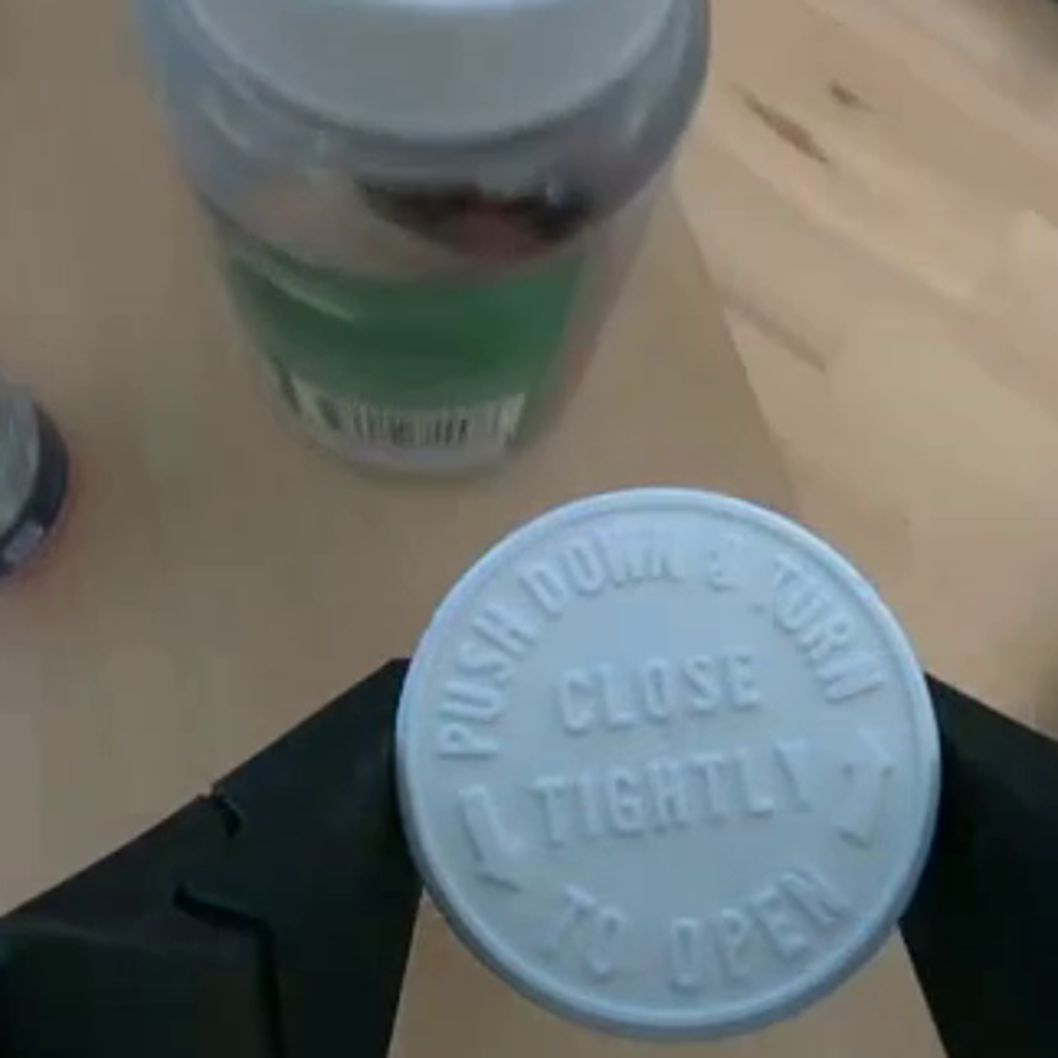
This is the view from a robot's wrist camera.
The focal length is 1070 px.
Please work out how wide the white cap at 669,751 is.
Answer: My estimate is 4.3 centimeters.
